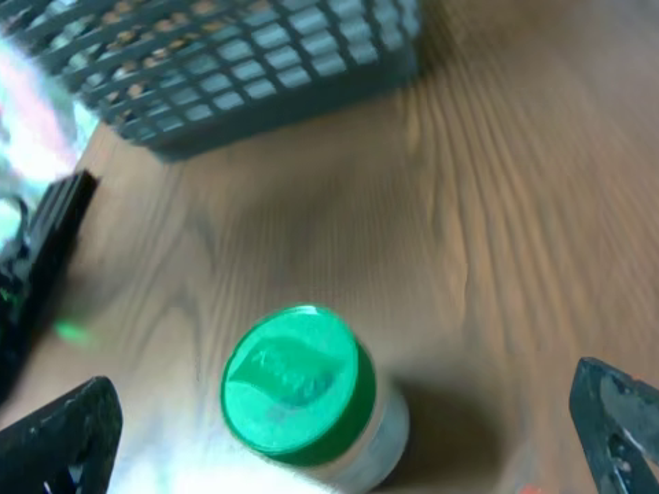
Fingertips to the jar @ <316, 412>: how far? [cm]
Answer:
about 8.3 cm
